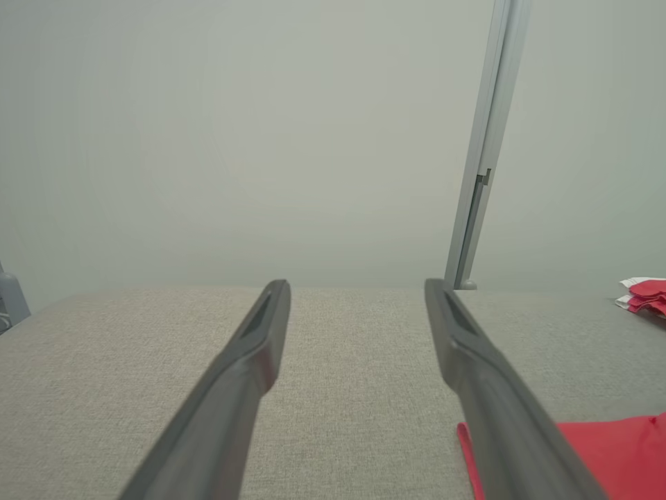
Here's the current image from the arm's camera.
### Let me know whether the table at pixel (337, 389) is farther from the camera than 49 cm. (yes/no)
No.

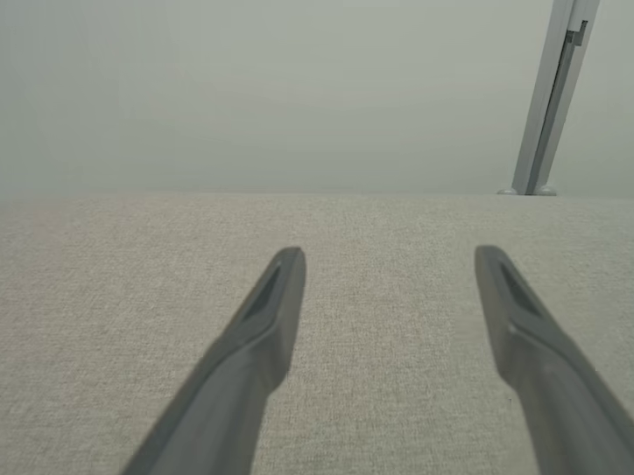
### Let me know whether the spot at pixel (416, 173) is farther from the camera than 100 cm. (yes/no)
No.

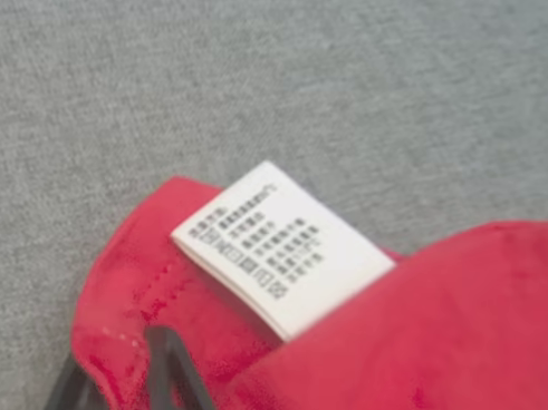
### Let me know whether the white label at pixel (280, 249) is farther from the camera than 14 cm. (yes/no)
No.

